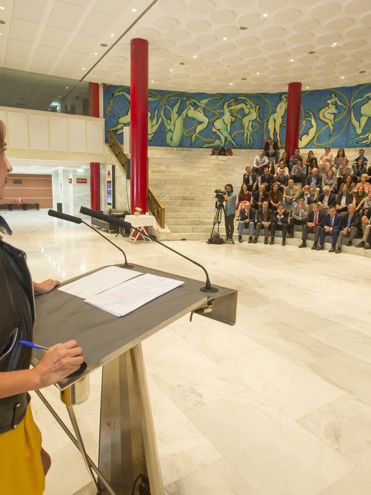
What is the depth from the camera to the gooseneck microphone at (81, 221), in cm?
121.1
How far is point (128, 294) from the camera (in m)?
1.145
